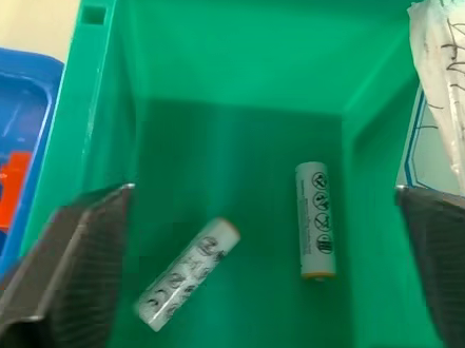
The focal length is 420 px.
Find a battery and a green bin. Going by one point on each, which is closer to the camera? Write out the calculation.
Battery: at (166, 295), depth ≈ 17.0 cm
Green bin: at (214, 121), depth ≈ 21.2 cm
Comparison: 17.0 < 21.2
Answer: battery
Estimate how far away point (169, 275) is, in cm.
17.4
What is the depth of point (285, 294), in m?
0.19
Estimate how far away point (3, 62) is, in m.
0.15
